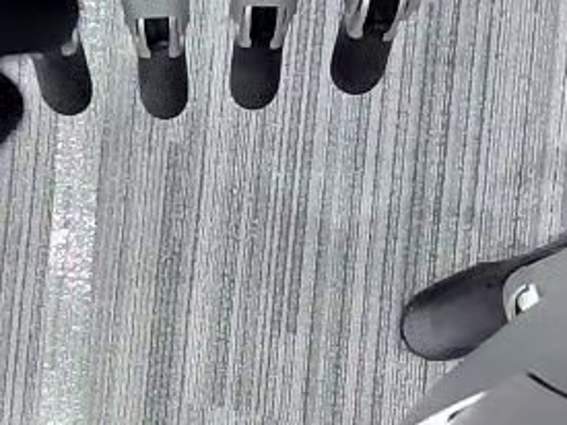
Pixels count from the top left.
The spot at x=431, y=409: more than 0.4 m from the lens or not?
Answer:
No
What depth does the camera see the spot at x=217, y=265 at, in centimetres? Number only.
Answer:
58
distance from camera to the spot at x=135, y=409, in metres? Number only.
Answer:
0.60
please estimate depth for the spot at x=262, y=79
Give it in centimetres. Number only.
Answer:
17
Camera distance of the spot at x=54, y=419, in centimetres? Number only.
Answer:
61
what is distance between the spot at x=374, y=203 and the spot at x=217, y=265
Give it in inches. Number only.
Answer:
6
